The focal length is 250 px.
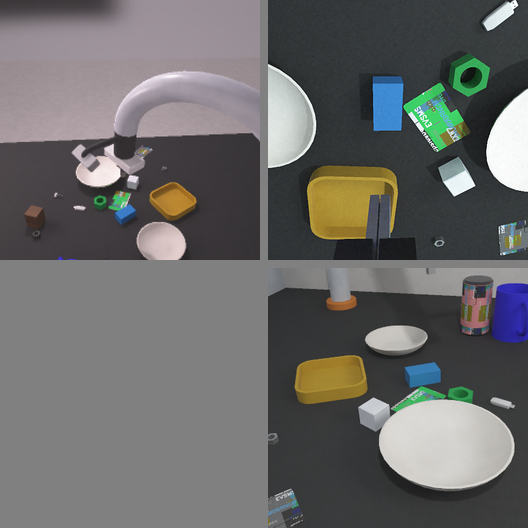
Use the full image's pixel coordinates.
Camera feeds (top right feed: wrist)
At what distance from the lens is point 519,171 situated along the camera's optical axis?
358mm

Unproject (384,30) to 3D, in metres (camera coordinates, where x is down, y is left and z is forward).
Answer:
(-0.106, 0.015, 0.269)

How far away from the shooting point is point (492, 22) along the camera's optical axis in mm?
267

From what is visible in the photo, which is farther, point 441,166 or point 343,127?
point 441,166

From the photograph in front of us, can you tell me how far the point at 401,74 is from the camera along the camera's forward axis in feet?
0.97

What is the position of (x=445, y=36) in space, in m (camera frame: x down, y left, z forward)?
(-0.102, -0.052, 0.278)

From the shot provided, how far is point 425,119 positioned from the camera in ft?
1.07

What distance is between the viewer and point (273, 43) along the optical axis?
267 mm

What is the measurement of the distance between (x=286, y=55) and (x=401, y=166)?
0.20 m

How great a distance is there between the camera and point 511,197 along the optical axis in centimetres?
40.9

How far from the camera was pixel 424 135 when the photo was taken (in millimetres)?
337

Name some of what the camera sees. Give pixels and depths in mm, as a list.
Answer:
- block (387, 103): 284 mm
- tray (347, 199): 380 mm
- plug (499, 15): 264 mm
- card (437, 117): 326 mm
- nut (475, 82): 295 mm

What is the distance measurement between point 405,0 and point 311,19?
98 millimetres

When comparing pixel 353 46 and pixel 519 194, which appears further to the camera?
pixel 519 194

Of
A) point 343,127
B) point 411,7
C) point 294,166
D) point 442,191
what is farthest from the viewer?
point 442,191

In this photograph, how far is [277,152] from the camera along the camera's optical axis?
12.44 inches

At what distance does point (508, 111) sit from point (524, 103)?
2.4 centimetres

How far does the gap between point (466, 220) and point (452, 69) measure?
10.45 inches
